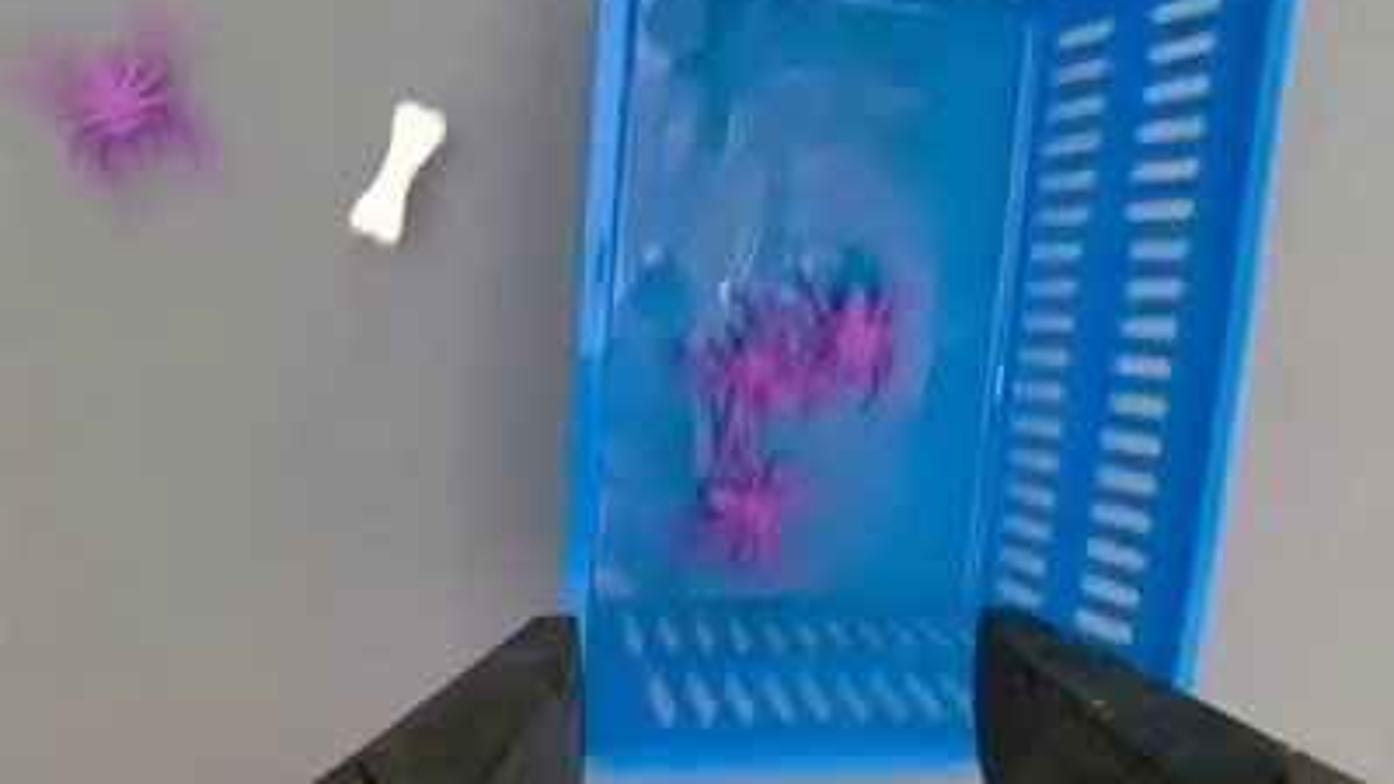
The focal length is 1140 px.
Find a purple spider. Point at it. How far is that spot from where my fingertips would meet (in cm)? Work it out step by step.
Where the fingertips would meet: at (784, 681), depth ≈ 10.9 cm
Purple spider: at (116, 102), depth ≈ 19.1 cm
Forward = object depth - fingertip depth = 19.1 - 10.9 = 8.2 cm
Right of the fingertips ≈ -10.4 cm
Down from the fingertips ≈ -8.3 cm
Straight-line distance = √(forward² + right² + down²) = √(8.2² + (-10.4)² + (-8.3)²) = 15.6 cm
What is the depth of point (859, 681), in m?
0.210
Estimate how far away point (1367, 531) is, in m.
0.273
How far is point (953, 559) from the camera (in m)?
0.243
